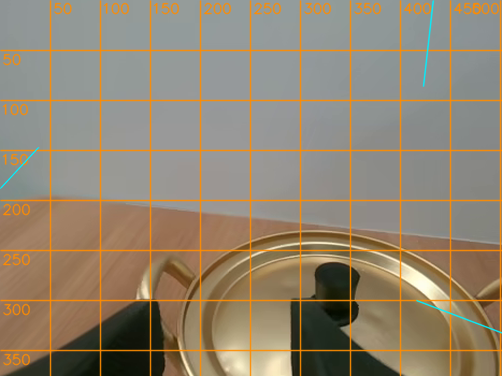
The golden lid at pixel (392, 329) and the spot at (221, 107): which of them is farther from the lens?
The spot at (221, 107)
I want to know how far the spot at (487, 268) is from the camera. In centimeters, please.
37.6 centimetres
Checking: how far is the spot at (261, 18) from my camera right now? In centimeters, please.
36.0 centimetres
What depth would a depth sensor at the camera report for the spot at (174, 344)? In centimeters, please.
20.2 centimetres
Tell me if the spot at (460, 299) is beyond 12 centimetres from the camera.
Yep
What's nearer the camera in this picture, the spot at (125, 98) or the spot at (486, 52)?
The spot at (486, 52)
